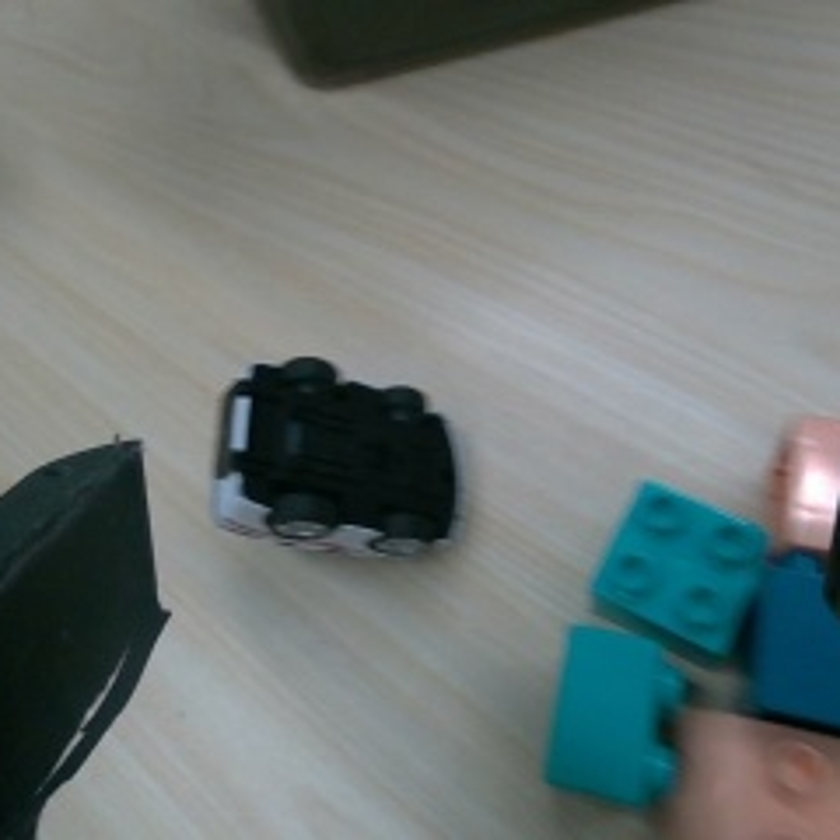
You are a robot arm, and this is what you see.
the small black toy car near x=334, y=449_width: 0.043 meters
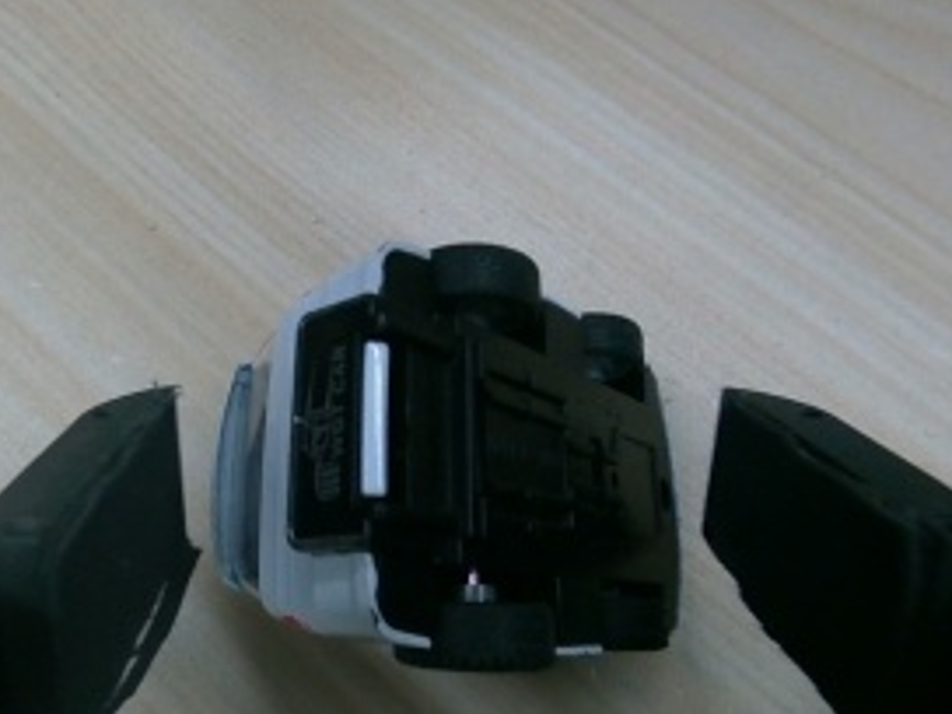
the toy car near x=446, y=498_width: 0.053 meters
